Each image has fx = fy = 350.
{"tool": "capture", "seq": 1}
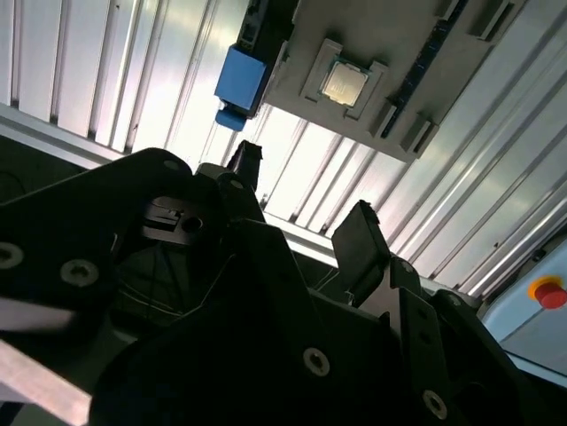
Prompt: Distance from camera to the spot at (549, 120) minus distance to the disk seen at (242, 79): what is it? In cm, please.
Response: around 16 centimeters

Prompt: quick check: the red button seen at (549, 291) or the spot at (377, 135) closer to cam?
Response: the spot at (377, 135)

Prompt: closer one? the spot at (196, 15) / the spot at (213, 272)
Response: the spot at (213, 272)

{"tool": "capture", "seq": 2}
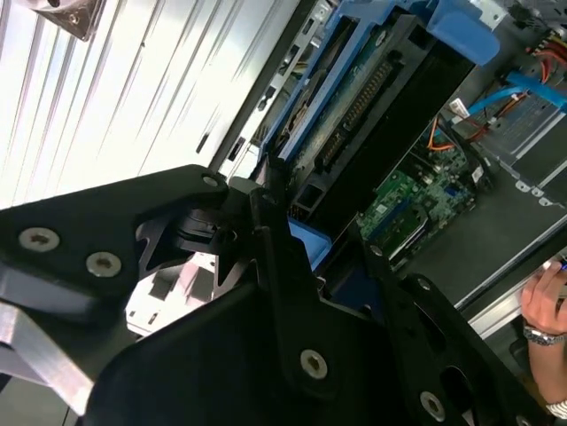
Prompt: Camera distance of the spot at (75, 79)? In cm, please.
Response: around 47 centimeters

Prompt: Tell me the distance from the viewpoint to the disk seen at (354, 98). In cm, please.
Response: around 11 centimeters

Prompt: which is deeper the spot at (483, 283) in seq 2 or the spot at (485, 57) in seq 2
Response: the spot at (483, 283) in seq 2

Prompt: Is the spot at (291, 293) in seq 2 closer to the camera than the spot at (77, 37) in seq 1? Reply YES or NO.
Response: YES

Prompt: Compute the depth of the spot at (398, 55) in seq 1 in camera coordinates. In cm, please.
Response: around 31 centimeters

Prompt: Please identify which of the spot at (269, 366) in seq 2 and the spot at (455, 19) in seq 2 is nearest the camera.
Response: the spot at (269, 366) in seq 2

